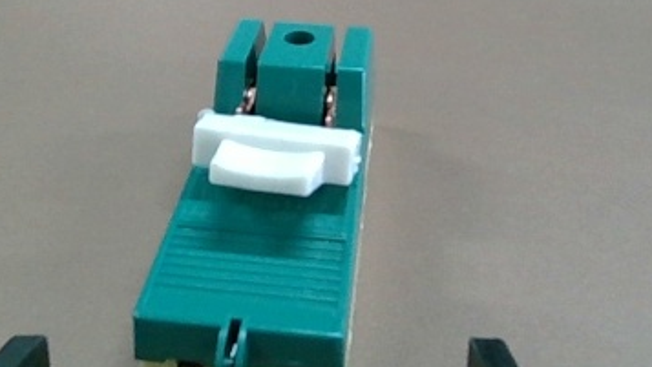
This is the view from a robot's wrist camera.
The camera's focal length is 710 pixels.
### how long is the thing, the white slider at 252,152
1.5 inches.

